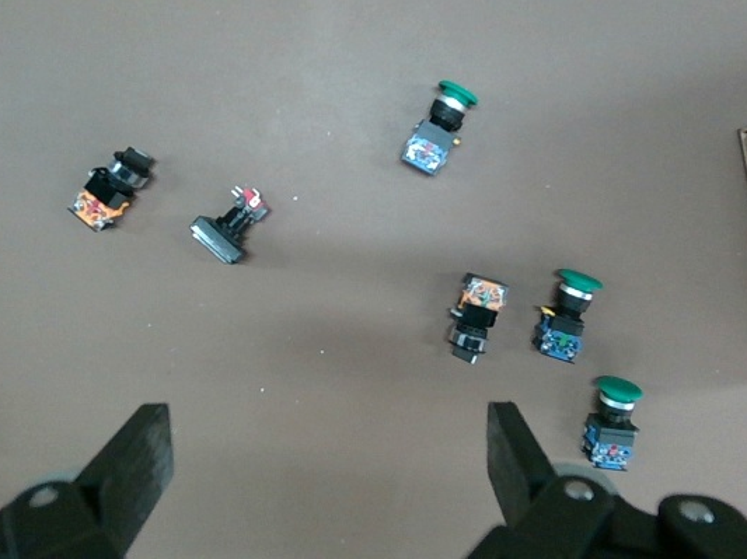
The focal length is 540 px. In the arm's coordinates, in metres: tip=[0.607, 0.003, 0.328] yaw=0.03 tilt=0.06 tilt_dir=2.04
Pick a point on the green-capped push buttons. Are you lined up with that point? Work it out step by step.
Green-capped push buttons: at (569, 306)
Going straight down, the gripper lands at: (359, 266)
Error right in the image ~ 0.189 m
Error up in the image ~ -0.037 m
Image right, in the arm's axes = (cos(yaw), sin(yaw)) = (cos(0.03), sin(0.03)) = (1.000, 0.030)
Image up, in the arm's axes = (-sin(yaw), cos(yaw)) = (-0.030, 1.000)
Move = error right * image right + error up * image up = 0.189 * (1.000, 0.030) + (-0.037) * (-0.030, 1.000) = (0.190, -0.031) m
New position = tip + move = (0.607, 0.003) + (0.190, -0.031) = (0.797, -0.028) m
Length of the move = sqrt(0.190**2 + (-0.031)**2) = 0.193 m
Lined up (within 0.02 m)? 0.193 >= 0.02, so no
